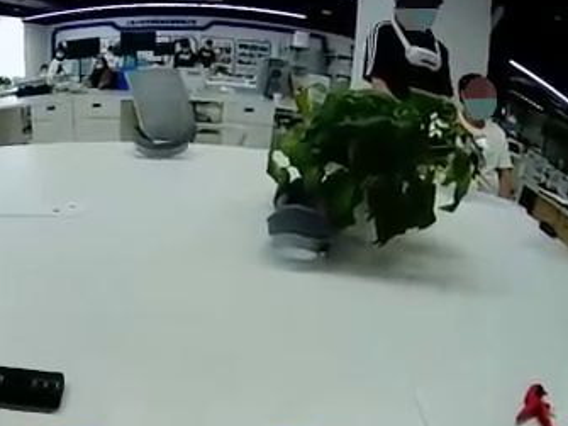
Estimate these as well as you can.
Q1. Give me the depth of the potted green plant seen at (358, 170). (in mm) Leave out the unit.
A1. 543

Q2. Any idea how far the potted green plant seen at (358, 170) is from the table seen at (155, 279) in mm? Leave out the unit.
A2. 338

Q3. Tell me the distance from the viewpoint to the spot at pixel (480, 341). (in mm) Leave out the unit.
A3. 448

Q4. Which one's nearer, the table seen at (155, 279) or the spot at pixel (0, 16)?
A4. table seen at (155, 279)

Q5. What's the camera's distance to the spot at pixel (472, 348) in mm? Leave out the unit.
A5. 429

Q6. Could you work out the distance between the spot at pixel (480, 341) and the spot at pixel (0, 16) in mm? Leave out the unit.
A6. 7342

Q7. The spot at pixel (455, 202) vs the spot at pixel (7, 143): is the first one farther from the camera? (yes/no)
A7. no

